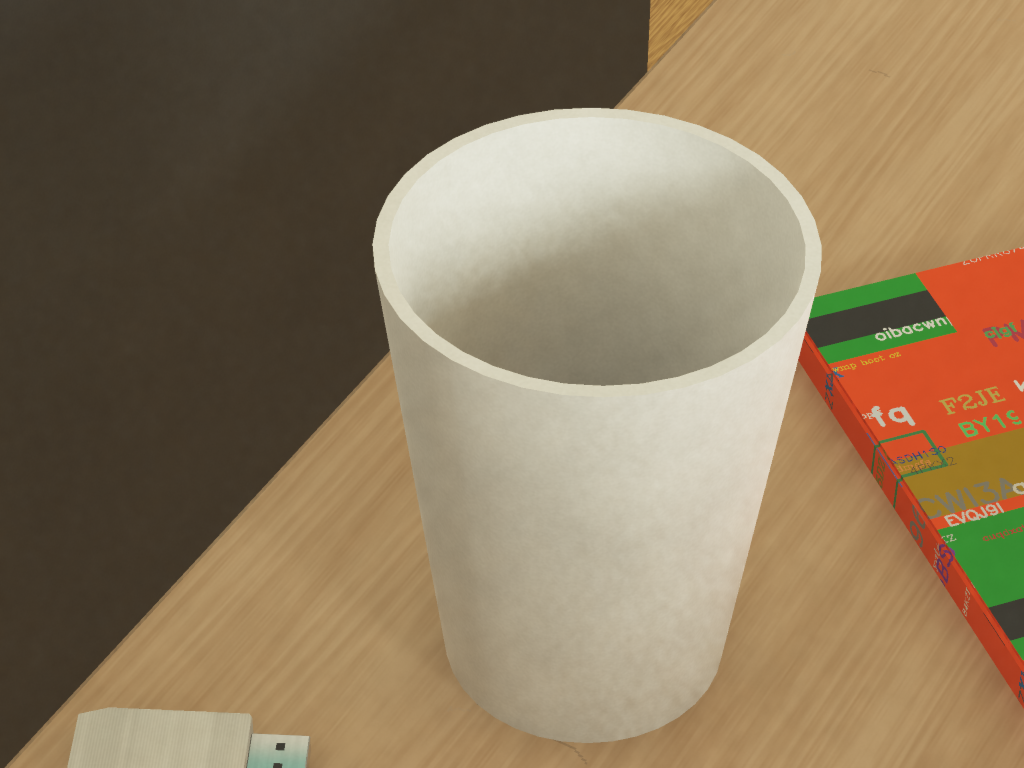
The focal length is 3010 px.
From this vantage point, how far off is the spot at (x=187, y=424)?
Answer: 88.9 centimetres.
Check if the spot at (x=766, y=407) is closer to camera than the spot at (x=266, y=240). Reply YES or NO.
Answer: YES.
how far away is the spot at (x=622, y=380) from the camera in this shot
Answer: 62.9 centimetres.
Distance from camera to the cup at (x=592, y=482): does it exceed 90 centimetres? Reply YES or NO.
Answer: NO.
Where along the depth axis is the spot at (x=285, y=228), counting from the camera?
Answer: 90.0 centimetres.
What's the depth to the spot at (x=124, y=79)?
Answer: 78.9 centimetres.
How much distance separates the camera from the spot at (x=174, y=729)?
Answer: 60.4 centimetres.
